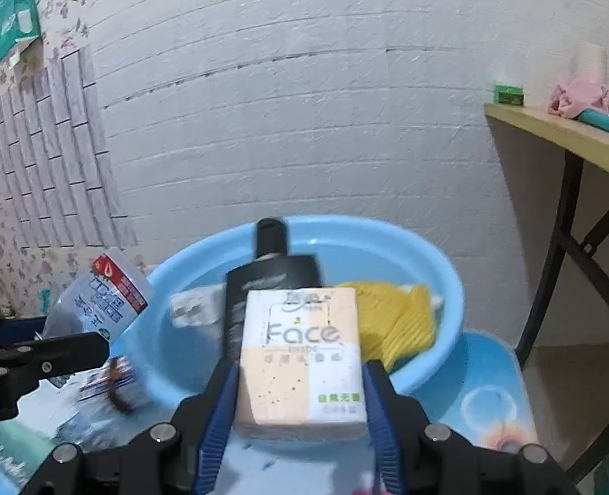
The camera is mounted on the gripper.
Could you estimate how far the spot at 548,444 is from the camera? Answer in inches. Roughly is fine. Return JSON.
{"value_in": 23}
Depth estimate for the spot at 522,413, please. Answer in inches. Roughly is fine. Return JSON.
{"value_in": 8}
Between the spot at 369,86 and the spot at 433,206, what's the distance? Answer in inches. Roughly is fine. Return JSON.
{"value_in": 11}
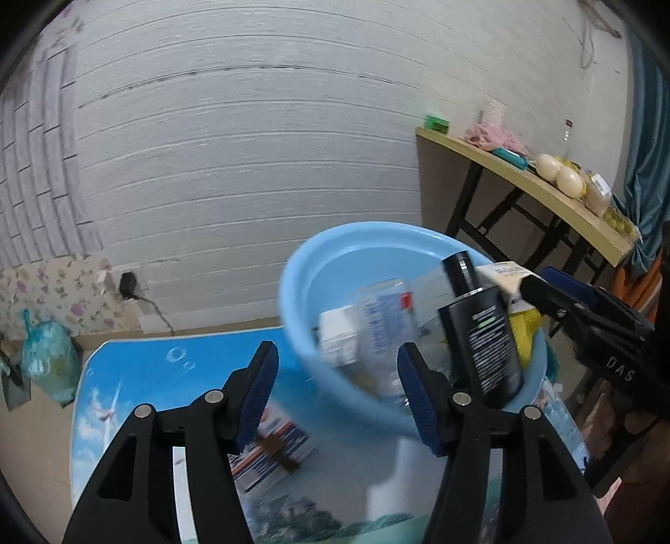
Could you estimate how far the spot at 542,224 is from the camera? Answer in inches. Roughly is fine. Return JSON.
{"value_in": 20}
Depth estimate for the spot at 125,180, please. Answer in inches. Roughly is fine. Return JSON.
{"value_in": 17}
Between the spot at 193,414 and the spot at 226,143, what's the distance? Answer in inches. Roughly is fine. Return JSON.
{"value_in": 23}
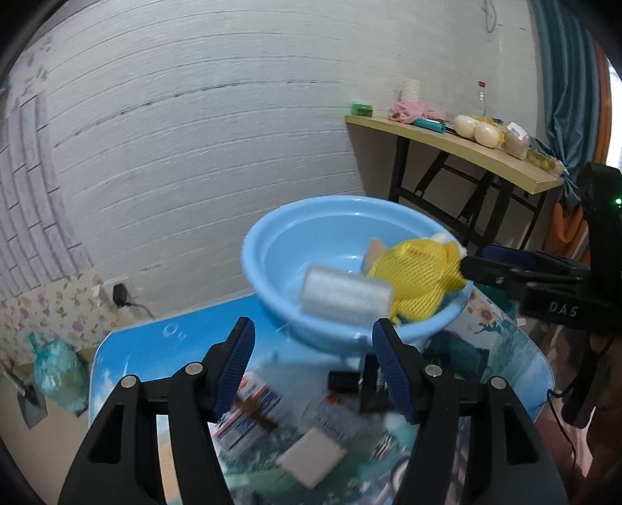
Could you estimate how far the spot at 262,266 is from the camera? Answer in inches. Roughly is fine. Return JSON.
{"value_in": 10}
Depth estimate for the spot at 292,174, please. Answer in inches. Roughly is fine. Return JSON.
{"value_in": 28}
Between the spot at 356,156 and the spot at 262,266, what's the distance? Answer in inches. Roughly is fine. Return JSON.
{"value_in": 26}
